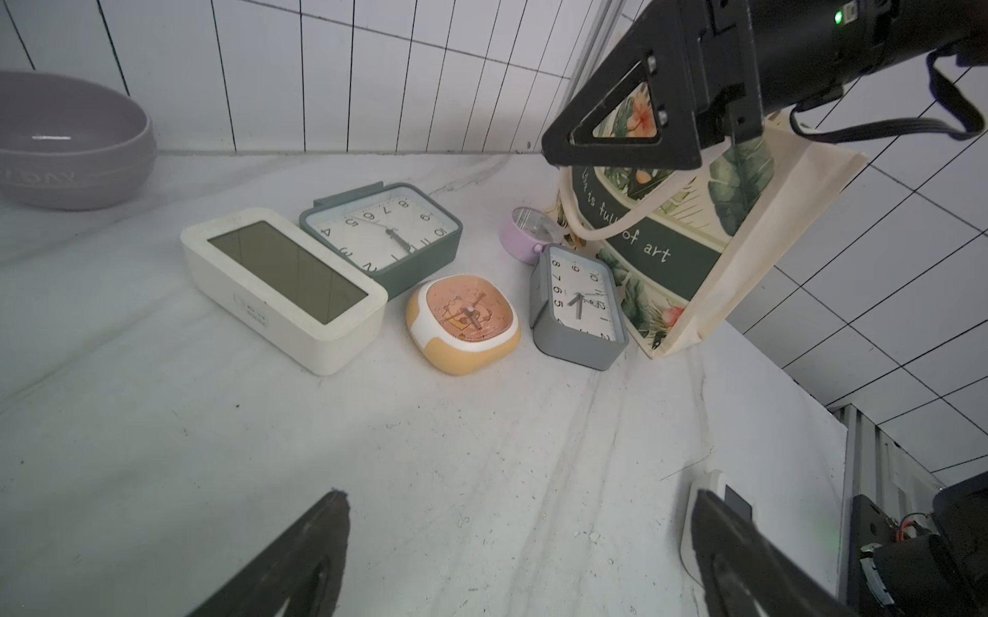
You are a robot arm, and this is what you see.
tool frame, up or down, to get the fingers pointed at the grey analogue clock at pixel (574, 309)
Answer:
Down.
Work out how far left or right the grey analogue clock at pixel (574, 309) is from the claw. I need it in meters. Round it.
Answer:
0.07 meters to the right.
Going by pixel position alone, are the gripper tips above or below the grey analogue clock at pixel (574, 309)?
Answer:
Below.
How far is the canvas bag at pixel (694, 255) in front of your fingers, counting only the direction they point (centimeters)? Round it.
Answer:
Roughly 30 centimeters.
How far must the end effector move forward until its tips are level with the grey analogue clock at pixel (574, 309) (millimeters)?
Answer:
Roughly 277 millimeters.
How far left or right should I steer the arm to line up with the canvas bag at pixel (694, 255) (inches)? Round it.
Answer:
8 inches to the right.
